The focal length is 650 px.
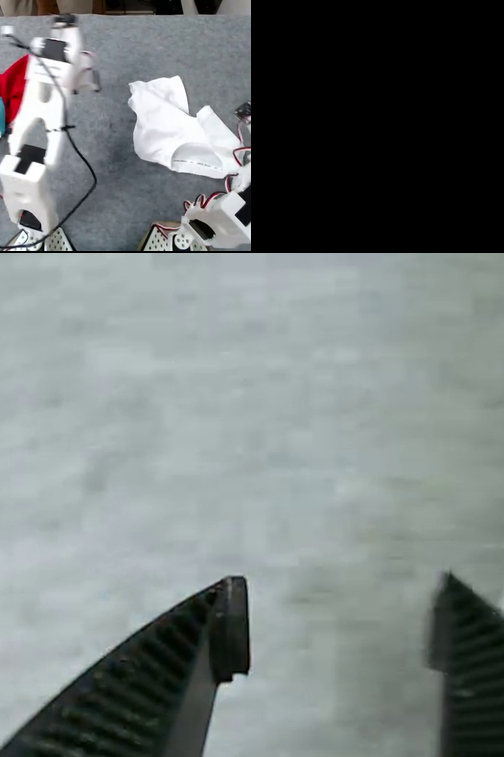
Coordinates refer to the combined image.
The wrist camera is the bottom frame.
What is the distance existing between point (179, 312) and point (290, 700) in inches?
5.81

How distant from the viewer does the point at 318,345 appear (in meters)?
0.219

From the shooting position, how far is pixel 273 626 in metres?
0.243

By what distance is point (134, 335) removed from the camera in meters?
0.218

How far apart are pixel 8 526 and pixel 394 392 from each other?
0.468 ft

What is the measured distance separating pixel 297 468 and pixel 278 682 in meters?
0.083

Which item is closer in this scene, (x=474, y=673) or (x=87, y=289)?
(x=474, y=673)

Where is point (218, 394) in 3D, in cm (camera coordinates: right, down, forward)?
(-1.2, -3.8, 22.2)

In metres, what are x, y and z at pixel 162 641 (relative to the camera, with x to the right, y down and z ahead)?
(-0.015, 0.023, 0.112)

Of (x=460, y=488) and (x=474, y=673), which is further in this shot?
(x=460, y=488)

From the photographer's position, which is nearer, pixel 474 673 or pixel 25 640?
pixel 474 673

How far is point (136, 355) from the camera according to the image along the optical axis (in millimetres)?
219

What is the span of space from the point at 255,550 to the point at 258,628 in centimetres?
3.1

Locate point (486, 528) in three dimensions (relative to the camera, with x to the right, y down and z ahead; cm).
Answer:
(8.5, 0.9, 23.6)

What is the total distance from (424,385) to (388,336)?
0.021 m

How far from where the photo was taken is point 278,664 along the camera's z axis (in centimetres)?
24.6

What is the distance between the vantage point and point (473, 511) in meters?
0.234

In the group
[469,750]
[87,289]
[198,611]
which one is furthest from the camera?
[87,289]

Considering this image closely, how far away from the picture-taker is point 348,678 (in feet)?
0.815

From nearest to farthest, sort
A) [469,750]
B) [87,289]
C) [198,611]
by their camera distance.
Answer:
[469,750], [198,611], [87,289]

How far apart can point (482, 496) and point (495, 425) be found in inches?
1.00

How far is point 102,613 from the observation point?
0.239 m

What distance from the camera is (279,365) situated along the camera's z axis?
22.0 centimetres
